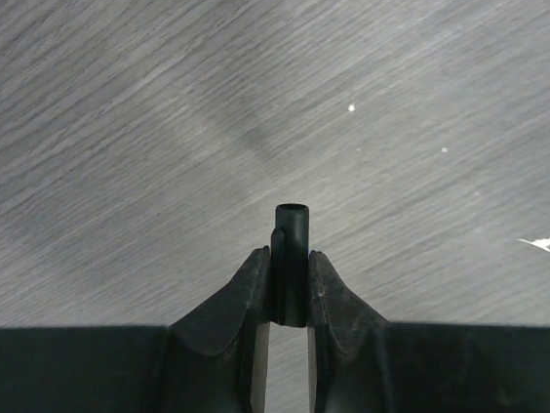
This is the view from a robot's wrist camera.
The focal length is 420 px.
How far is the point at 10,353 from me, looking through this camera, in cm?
3.4
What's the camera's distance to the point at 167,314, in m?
0.230
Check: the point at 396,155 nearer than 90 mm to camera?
no
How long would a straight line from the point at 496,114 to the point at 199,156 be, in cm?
12.4
